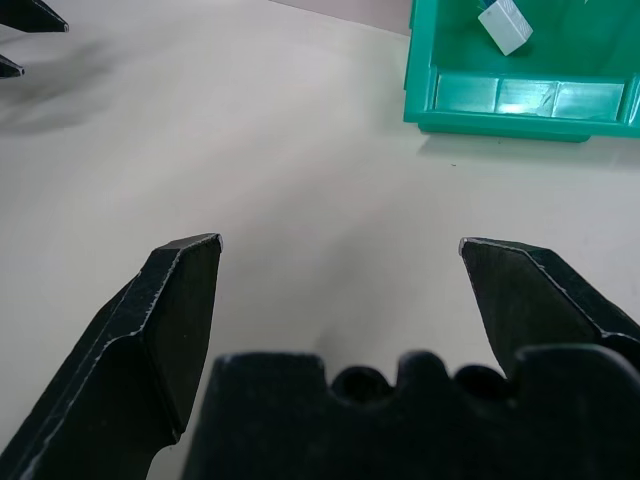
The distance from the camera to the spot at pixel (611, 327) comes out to 2 inches.
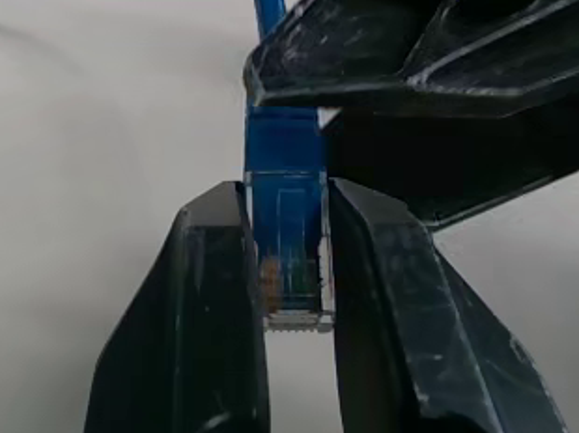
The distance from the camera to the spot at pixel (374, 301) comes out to 3 inches.
